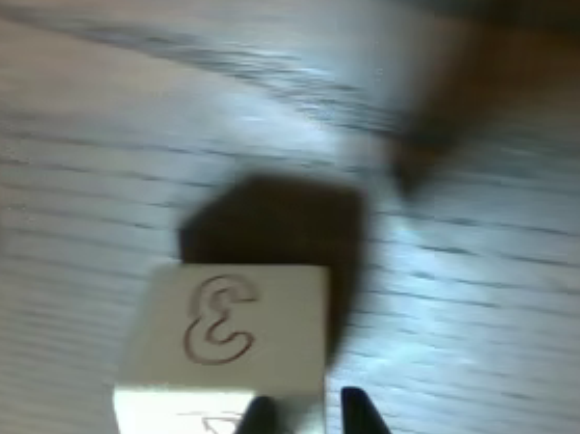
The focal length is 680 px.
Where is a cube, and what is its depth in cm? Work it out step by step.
Location: (229, 327)
Endpoints: (115, 390), (323, 390)
Span in pixels = 323 - 115 = 208 px
True span ≈ 3.0 cm
Distance = focal length · true span / span in pixels = 680 · 3.0 / 208 = 9.8 cm
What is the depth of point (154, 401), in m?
0.10
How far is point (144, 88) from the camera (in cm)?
10.8
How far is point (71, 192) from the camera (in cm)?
12.4
